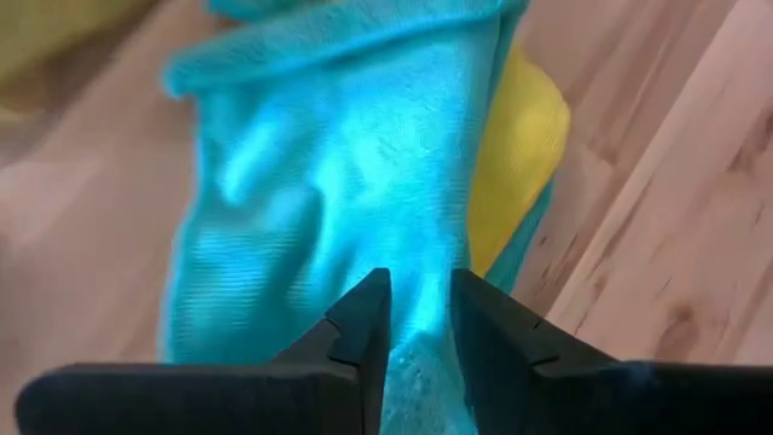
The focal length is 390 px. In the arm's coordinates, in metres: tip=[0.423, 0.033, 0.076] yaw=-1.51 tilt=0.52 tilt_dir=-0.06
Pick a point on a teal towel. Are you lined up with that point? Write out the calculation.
Teal towel: pixel (342, 90)
Spot straight below the gripper: (412, 289)
Error right in the image ≈ -0.027 m
Error up in the image ≈ 0.083 m
Image right, in the arm's axes = (cos(yaw), sin(yaw)) = (cos(-1.51), sin(-1.51)) = (0.061, -0.998)
Image up, in the arm's axes = (-sin(yaw), cos(yaw)) = (0.998, 0.061)
Move = error right × image right + error up × image up = -0.027 × (0.061, -0.998) + 0.083 × (0.998, 0.061) = (0.081, 0.032) m
Goal = tip + move = (0.423, 0.033) + (0.081, 0.032) = (0.504, 0.065) m
Distance to move = √(0.081² + 0.032²) = 0.087 m
Lined up (within 0.02 m)? 0.087 ≥ 0.02, so no
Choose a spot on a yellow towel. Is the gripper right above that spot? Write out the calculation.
Yellow towel: pixel (527, 127)
Spot straight below the gripper: (412, 289)
Error right in the image ≈ 0.058 m
Error up in the image ≈ 0.073 m
Image right, in the arm's axes = (cos(yaw), sin(yaw)) = (cos(-1.51), sin(-1.51)) = (0.061, -0.998)
Image up, in the arm's axes = (-sin(yaw), cos(yaw)) = (0.998, 0.061)
Move = error right × image right + error up × image up = 0.058 × (0.061, -0.998) + 0.073 × (0.998, 0.061) = (0.076, -0.053) m
Goal = tip + move = (0.423, 0.033) + (0.076, -0.053) = (0.499, -0.020) m
Distance to move = √(0.076² + (-0.053)²) = 0.093 m
Lined up (within 0.02 m)? 0.093 ≥ 0.02, so no
